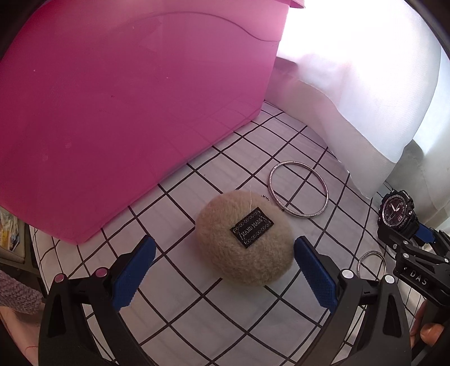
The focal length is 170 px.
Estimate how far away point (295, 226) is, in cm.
15.3
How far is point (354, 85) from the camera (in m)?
0.12
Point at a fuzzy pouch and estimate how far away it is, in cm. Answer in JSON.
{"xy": [245, 238], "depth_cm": 10.3}
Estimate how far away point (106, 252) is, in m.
0.12
